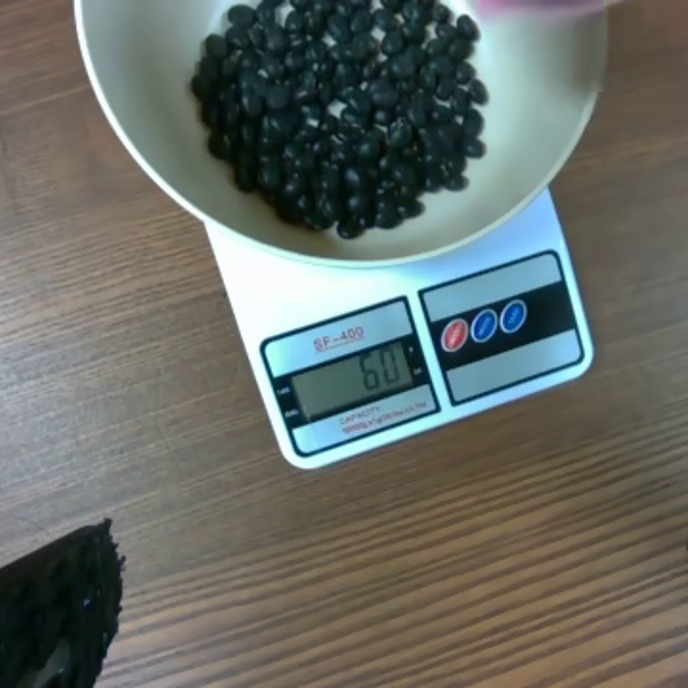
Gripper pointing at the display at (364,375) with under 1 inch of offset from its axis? no
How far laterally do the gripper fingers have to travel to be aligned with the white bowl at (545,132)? 1.8 inches to the right
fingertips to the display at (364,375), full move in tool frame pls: 1.0 inches to the left, 2.5 inches down, 6.9 inches forward
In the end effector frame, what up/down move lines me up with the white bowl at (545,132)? 1.7 inches up
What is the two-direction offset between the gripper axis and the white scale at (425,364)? 0.1 inches to the right, 2.4 inches down
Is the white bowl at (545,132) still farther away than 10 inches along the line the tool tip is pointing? no
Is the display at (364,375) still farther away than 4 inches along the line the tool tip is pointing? yes
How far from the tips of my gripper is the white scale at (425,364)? 7.4 inches
